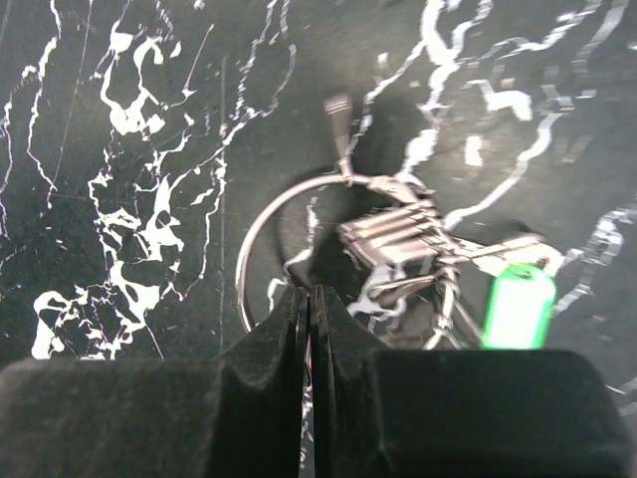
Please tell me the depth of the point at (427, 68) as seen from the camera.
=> 142 mm
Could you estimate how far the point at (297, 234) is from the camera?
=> 168 mm
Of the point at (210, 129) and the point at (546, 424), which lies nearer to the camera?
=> the point at (546, 424)
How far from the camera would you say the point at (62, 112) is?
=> 169 mm
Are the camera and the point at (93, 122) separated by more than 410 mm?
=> no
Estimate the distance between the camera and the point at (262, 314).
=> 181 mm
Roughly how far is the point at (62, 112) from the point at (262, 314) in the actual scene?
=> 125 mm
